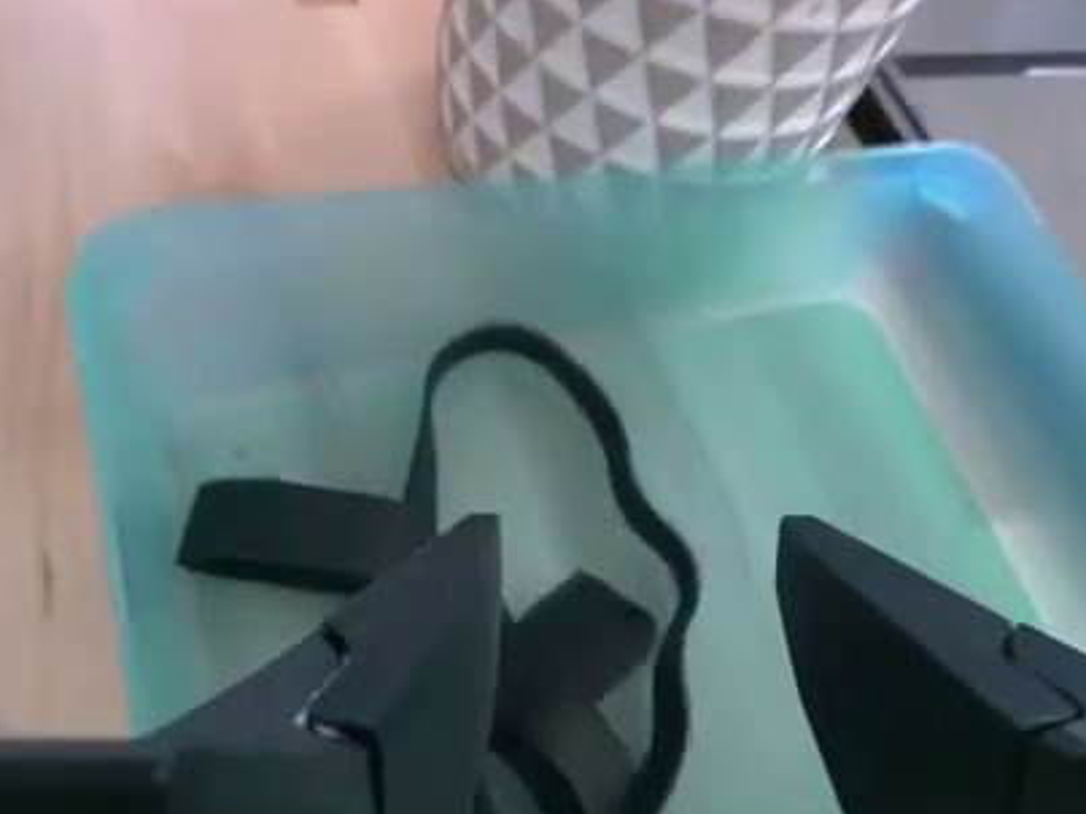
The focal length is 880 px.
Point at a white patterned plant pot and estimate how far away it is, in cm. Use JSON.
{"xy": [650, 52], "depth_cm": 21.1}
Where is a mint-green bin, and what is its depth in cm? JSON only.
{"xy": [836, 327], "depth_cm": 30.6}
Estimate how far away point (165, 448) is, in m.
0.223
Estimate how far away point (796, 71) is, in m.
0.217
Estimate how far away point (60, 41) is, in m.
0.279
